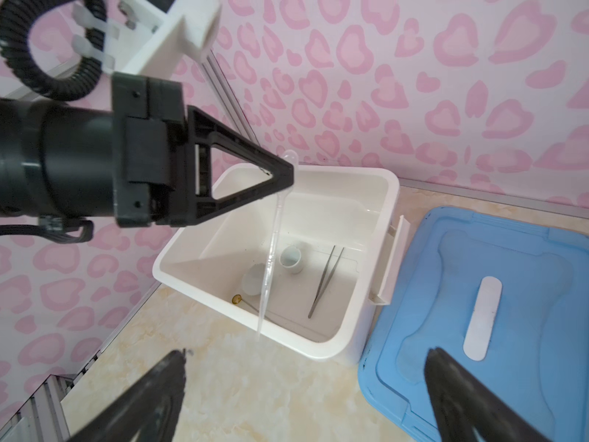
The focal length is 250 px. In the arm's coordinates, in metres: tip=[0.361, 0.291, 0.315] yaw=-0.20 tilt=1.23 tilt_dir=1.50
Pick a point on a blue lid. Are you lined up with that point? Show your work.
Blue lid: pixel (526, 268)
Spot straight below the gripper: (386, 431)
Error right in the image ≈ 0.231 m
Error up in the image ≈ 0.161 m
Image right, in the arm's axes = (cos(yaw), sin(yaw)) = (cos(-0.20), sin(-0.20)) = (0.980, -0.199)
Image up, in the arm's axes = (-sin(yaw), cos(yaw)) = (0.199, 0.980)
Move = error right × image right + error up × image up = 0.231 × (0.980, -0.199) + 0.161 × (0.199, 0.980) = (0.258, 0.112) m
Target = tip + move = (0.361, 0.291) + (0.258, 0.112) = (0.619, 0.403) m
Length of the move = √(0.258² + 0.112²) = 0.281 m
Lined up (within 0.02 m)? 0.281 ≥ 0.02, so no
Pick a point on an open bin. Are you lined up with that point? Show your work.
Open bin: pixel (388, 214)
Spot straight below the gripper: (386, 431)
Error right in the image ≈ 0.060 m
Error up in the image ≈ 0.173 m
Image right, in the arm's axes = (cos(yaw), sin(yaw)) = (cos(-0.20), sin(-0.20)) = (0.980, -0.199)
Image up, in the arm's axes = (-sin(yaw), cos(yaw)) = (0.199, 0.980)
Move = error right × image right + error up × image up = 0.060 × (0.980, -0.199) + 0.173 × (0.199, 0.980) = (0.093, 0.158) m
Target = tip + move = (0.361, 0.291) + (0.093, 0.158) = (0.454, 0.449) m
Length of the move = √(0.093² + 0.158²) = 0.183 m
Lined up (within 0.02 m)? 0.183 ≥ 0.02, so no
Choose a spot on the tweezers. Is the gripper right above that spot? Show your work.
Tweezers: pixel (323, 287)
Spot straight below the gripper: (386, 431)
Error right in the image ≈ -0.067 m
Error up in the image ≈ 0.194 m
Image right, in the arm's axes = (cos(yaw), sin(yaw)) = (cos(-0.20), sin(-0.20)) = (0.980, -0.199)
Image up, in the arm's axes = (-sin(yaw), cos(yaw)) = (0.199, 0.980)
Move = error right × image right + error up × image up = -0.067 × (0.980, -0.199) + 0.194 × (0.199, 0.980) = (-0.027, 0.203) m
Target = tip + move = (0.361, 0.291) + (-0.027, 0.203) = (0.334, 0.494) m
Length of the move = √((-0.027)² + 0.203²) = 0.205 m
Lined up (within 0.02 m)? 0.205 ≥ 0.02, so no
